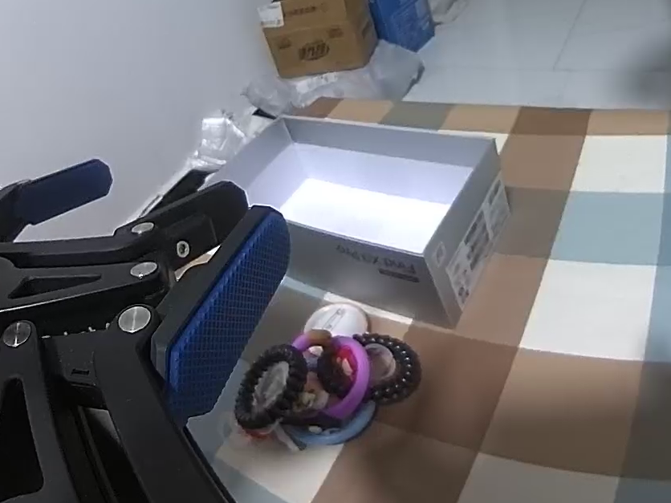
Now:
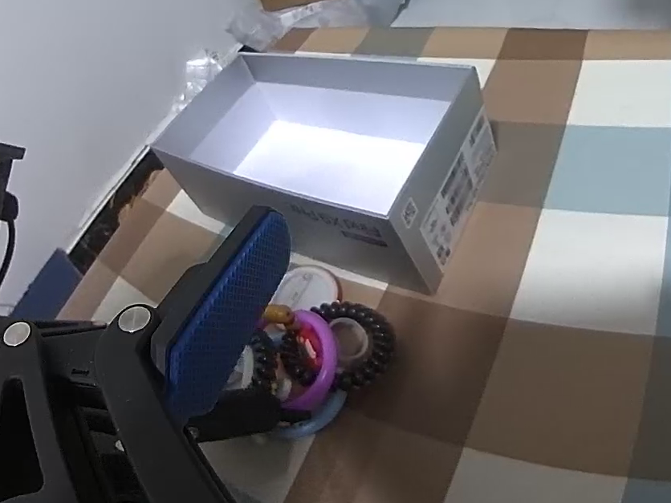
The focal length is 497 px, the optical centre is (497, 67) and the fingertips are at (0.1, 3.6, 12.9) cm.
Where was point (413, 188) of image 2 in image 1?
[444, 233]
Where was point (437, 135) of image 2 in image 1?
[462, 193]
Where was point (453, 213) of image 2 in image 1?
[473, 260]
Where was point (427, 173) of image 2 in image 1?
[454, 223]
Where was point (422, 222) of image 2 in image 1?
[448, 264]
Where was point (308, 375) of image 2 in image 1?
[343, 389]
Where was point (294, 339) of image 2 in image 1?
[330, 359]
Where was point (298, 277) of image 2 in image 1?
[332, 312]
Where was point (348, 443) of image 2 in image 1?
[375, 449]
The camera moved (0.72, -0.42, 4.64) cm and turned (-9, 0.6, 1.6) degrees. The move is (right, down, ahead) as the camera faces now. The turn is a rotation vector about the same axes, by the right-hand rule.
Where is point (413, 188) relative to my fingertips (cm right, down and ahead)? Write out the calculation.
In image 1: (444, 233)
Lens distortion: too large to triangulate
Depth by eye ≈ 19.4 cm
Right of the camera ≈ -3.4 cm
Down from the camera ≈ 4.9 cm
Offset = (right, down, depth) − fingertips = (-3.4, 4.9, 19.4) − (0.1, 3.6, 12.9) = (-3.5, 1.3, 6.5) cm
If I closed now, would that point be between the fingertips? no
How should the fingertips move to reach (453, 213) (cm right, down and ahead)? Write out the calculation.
In image 1: (473, 260)
Lens distortion: too large to triangulate
Depth by eye ≈ 22.8 cm
Right of the camera ≈ -2.1 cm
Down from the camera ≈ 6.9 cm
Offset = (right, down, depth) − fingertips = (-2.1, 6.9, 22.8) − (0.1, 3.6, 12.9) = (-2.2, 3.3, 9.9) cm
If I closed now, would that point be between the fingertips? no
